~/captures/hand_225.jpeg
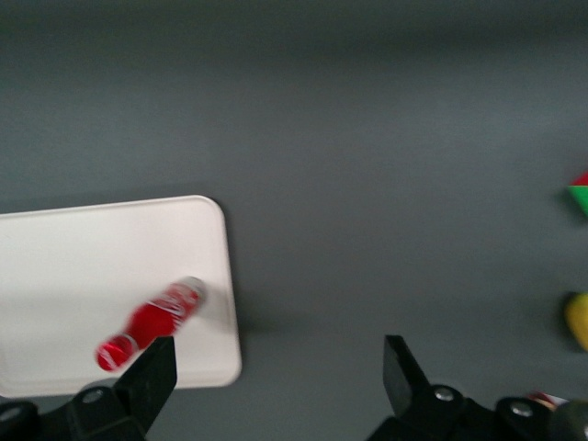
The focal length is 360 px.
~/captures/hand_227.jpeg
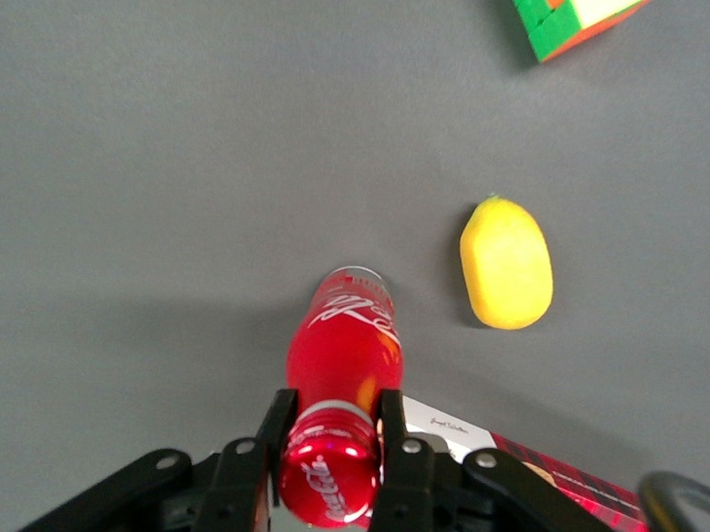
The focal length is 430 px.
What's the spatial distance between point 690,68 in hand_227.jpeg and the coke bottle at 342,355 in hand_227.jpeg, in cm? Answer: ~29.3 cm
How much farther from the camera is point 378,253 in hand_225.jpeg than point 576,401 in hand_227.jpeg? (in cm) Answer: 16.1 cm
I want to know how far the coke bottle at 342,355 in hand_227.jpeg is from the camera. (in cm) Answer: ~16.2 cm
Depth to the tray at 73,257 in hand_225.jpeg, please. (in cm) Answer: ~49.3 cm
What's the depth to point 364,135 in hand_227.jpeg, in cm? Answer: ~27.8 cm
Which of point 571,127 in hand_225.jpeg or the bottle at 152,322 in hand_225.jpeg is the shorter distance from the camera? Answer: the bottle at 152,322 in hand_225.jpeg
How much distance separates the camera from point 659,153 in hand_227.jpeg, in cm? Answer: ~28.1 cm
